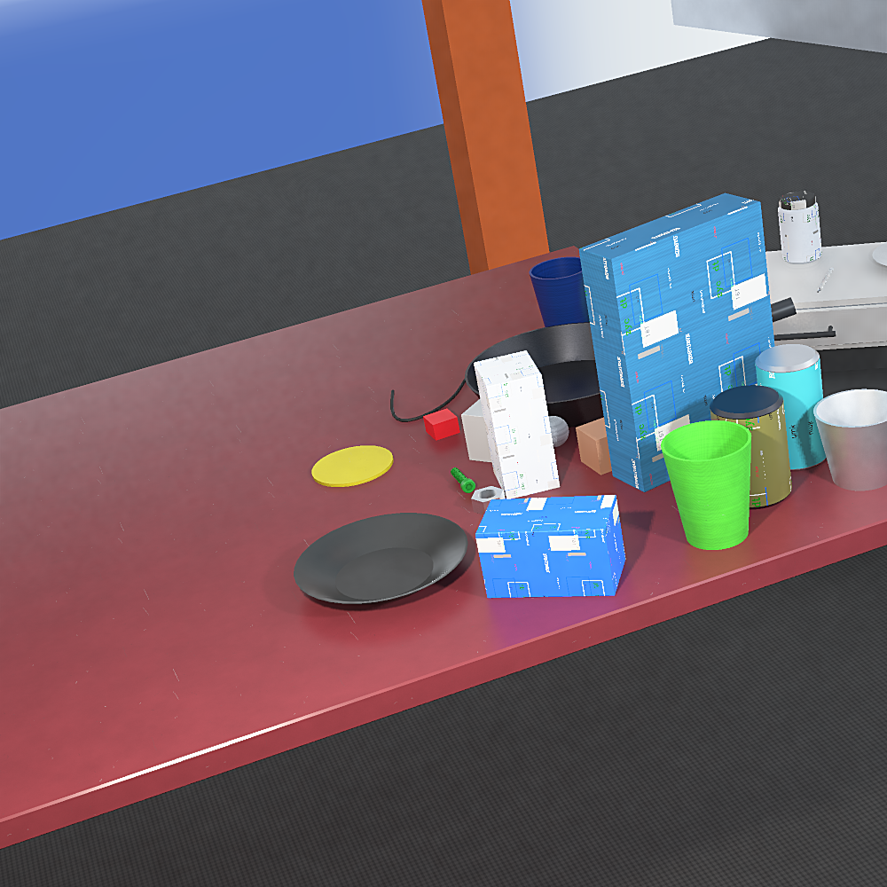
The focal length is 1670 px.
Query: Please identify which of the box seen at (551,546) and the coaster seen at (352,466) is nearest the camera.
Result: the box
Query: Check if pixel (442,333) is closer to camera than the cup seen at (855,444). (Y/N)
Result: N
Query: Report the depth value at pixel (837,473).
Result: 5.6 feet
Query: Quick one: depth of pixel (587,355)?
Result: 7.0 feet
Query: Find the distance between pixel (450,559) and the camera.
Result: 5.6 feet
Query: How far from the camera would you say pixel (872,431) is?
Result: 5.5 feet
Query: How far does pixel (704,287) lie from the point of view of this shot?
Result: 5.7 feet
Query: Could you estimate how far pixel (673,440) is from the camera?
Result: 5.5 feet
